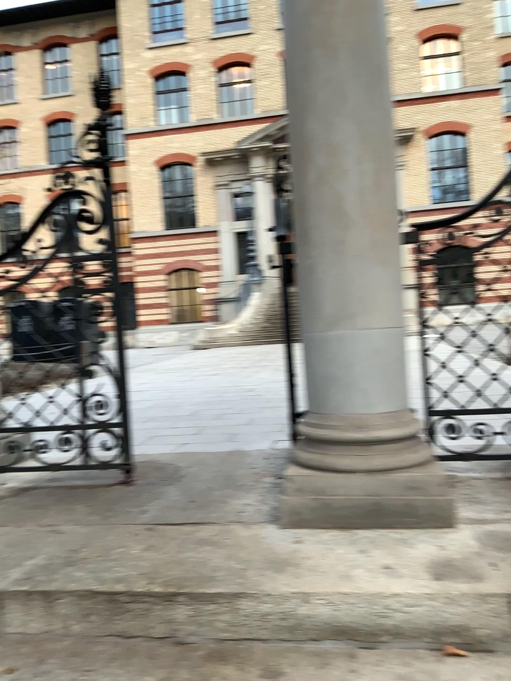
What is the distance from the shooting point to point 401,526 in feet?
6.02

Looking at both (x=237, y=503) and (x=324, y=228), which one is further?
(x=237, y=503)

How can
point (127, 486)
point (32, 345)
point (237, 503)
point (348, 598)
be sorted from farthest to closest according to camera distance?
point (32, 345) → point (127, 486) → point (237, 503) → point (348, 598)

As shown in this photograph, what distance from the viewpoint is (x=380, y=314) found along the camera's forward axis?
1976mm

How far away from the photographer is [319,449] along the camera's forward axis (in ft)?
6.49

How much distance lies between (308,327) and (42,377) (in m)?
1.47

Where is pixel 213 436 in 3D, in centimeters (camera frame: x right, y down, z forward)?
(-27, 68, 375)

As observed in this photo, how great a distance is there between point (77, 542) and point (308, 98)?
1.71 meters

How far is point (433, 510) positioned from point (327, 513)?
1.13ft

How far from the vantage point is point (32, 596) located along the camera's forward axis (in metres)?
1.60

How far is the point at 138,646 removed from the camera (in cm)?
149

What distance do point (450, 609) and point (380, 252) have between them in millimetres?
1126

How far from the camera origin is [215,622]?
1.50m

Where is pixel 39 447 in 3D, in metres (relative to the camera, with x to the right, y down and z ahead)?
(-1.05, 0.56, 2.79)

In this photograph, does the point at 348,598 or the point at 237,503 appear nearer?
the point at 348,598

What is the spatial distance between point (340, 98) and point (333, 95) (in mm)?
30

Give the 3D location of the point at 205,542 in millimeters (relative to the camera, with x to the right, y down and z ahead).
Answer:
(-159, 675, 1826)

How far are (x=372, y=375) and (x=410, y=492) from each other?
1.33 ft

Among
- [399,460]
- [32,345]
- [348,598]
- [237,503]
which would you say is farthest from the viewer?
[32,345]

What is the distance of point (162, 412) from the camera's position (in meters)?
4.58

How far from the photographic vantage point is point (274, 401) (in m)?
4.70

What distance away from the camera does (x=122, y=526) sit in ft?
6.66

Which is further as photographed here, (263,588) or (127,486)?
(127,486)
